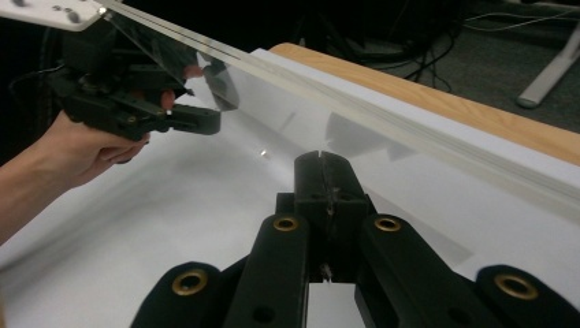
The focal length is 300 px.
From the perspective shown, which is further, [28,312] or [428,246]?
[28,312]

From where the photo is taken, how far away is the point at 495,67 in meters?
1.360

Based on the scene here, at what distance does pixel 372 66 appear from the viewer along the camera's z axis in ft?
5.032

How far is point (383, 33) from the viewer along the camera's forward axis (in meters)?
1.471

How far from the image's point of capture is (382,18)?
1.419m

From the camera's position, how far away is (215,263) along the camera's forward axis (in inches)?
11.80

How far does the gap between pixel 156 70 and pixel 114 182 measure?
0.692ft

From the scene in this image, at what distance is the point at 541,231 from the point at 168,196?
390mm

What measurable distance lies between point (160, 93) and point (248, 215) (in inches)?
6.09

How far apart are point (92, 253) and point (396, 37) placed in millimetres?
1570

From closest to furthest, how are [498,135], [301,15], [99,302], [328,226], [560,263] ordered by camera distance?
[328,226]
[560,263]
[99,302]
[498,135]
[301,15]

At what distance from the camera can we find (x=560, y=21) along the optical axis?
148.0cm

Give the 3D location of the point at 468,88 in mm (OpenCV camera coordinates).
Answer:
(792, -335, 1307)

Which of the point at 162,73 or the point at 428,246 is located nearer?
the point at 428,246

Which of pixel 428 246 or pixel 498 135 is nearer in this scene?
pixel 428 246

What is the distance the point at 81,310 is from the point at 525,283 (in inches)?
14.45

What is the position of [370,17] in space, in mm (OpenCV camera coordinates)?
(391, -714, 1440)

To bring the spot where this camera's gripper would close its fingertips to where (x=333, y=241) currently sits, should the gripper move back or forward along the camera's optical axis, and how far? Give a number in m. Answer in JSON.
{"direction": "back", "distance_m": 0.031}

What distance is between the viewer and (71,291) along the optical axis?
12.14 inches

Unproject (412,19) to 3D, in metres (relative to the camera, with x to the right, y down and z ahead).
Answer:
(0.573, -0.672, 1.378)

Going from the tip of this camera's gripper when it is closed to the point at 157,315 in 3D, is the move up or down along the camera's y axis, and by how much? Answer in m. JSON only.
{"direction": "down", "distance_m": 0.019}

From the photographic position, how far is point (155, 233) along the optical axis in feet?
1.112

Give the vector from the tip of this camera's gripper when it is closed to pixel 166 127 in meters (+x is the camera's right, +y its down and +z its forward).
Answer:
(-0.117, -0.038, 0.148)

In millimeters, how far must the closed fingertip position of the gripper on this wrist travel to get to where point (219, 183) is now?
276

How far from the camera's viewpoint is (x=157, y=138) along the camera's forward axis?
45.6 centimetres

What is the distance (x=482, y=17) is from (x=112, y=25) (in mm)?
1995

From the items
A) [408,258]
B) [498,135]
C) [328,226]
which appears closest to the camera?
[408,258]
